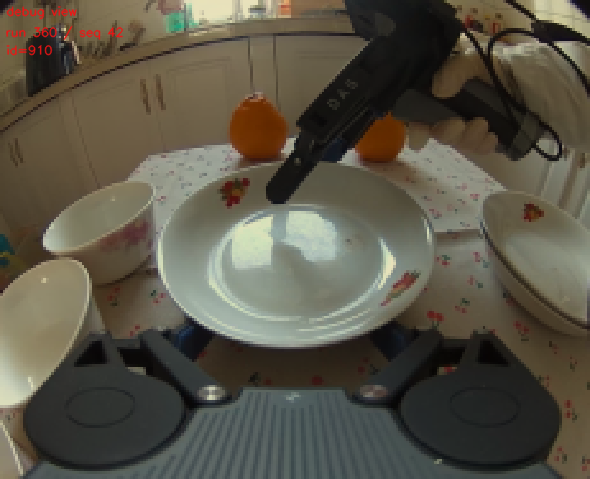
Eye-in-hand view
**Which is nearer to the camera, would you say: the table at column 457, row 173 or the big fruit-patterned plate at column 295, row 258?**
the big fruit-patterned plate

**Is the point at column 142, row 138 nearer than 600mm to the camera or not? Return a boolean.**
false

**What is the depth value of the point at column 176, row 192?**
about 307mm

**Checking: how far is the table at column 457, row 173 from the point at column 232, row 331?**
about 380mm

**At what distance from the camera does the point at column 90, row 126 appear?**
about 815mm

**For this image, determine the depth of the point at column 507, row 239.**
about 216mm

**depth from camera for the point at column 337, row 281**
about 170mm

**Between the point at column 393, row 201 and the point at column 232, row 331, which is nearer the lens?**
the point at column 232, row 331

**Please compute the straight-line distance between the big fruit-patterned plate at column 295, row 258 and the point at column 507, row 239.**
about 220mm

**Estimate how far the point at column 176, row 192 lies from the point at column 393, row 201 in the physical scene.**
about 245mm

